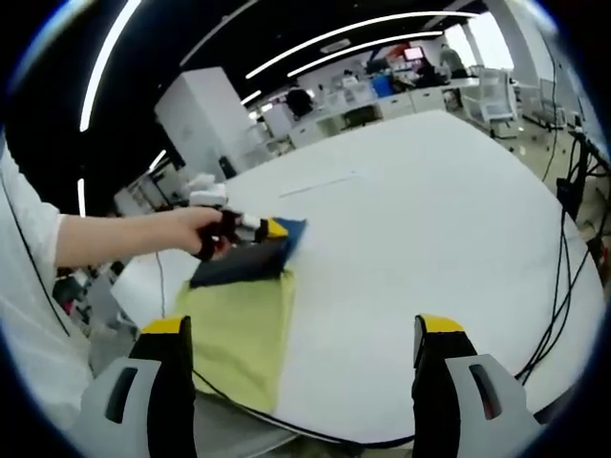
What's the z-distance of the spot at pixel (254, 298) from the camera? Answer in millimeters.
Somewhere near 343 mm.

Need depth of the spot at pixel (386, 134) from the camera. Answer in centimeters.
The camera is 72.2 cm from the spot at pixel (386, 134).

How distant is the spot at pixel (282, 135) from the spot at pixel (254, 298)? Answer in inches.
My estimate is 99.4 in.

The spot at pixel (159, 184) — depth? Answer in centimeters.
531.6 cm from the camera.

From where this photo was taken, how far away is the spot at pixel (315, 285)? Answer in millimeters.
It's about 306 mm away.

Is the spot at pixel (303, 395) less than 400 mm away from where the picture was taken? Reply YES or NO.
YES

